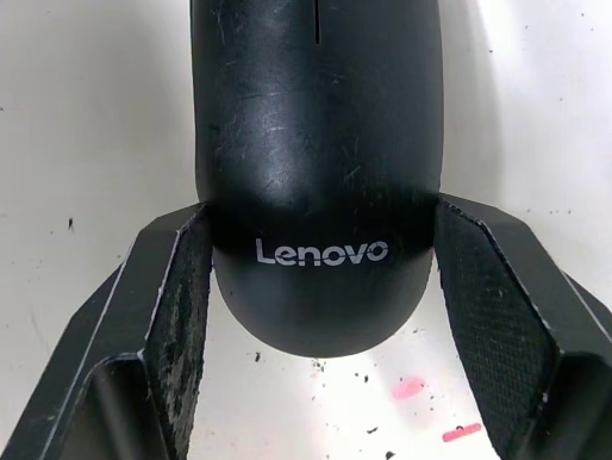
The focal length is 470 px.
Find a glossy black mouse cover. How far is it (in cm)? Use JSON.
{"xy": [317, 68], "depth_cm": 8.7}
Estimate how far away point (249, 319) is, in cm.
9.7
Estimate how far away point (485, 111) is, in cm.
12.5
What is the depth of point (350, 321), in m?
0.090
